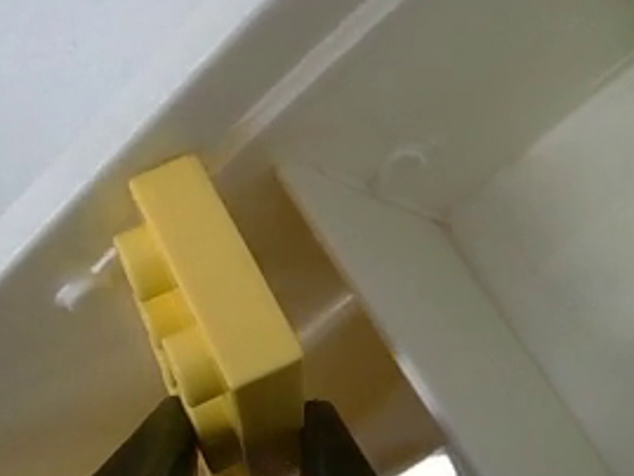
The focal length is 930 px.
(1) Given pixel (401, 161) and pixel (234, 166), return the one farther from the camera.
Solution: Pixel (401, 161)
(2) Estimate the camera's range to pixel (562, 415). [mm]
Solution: About 169 mm
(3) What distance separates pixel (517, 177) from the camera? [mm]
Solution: About 185 mm
